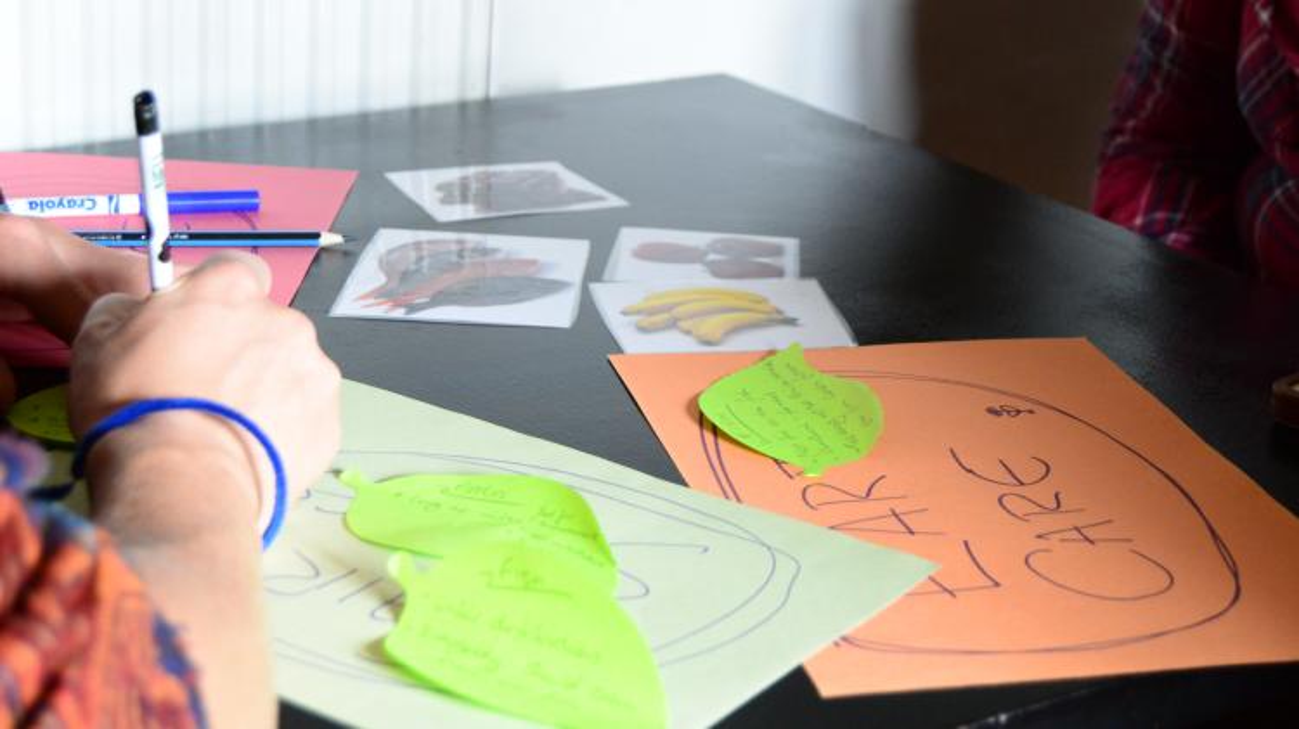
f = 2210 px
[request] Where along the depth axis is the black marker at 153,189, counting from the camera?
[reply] Close to 0.849 metres.
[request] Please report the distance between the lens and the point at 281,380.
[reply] Approximately 0.824 metres.
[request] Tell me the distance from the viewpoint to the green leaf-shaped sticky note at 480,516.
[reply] The depth is 0.831 metres.
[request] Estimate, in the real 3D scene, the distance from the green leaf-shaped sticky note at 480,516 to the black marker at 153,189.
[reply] Estimated: 0.179 metres.
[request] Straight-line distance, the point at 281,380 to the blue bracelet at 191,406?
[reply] Straight line: 0.053 metres.
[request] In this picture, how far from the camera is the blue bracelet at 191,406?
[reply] About 0.778 metres.
